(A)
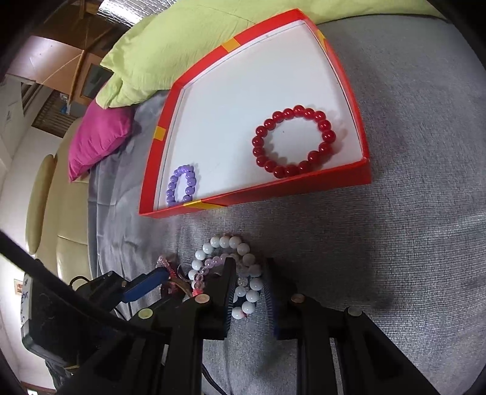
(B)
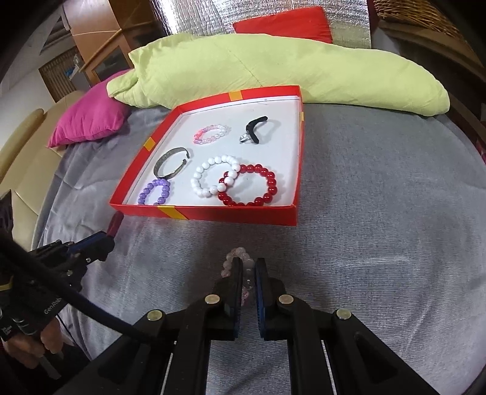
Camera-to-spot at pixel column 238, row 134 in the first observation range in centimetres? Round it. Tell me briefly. Roughly 17cm from the viewpoint.
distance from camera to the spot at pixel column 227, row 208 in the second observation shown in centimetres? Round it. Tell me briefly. About 16cm from the camera.
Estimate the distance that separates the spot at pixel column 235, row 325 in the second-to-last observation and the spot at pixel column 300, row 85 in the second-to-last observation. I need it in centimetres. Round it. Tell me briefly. I get 21cm.
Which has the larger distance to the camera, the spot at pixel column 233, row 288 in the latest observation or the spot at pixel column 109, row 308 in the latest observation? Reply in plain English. the spot at pixel column 109, row 308 in the latest observation
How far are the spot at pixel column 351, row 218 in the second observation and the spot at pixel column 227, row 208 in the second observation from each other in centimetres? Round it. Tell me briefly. Around 11cm, point to point.
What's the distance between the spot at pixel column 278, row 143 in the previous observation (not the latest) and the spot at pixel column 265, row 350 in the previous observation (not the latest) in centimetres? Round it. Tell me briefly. That's roughly 16cm.
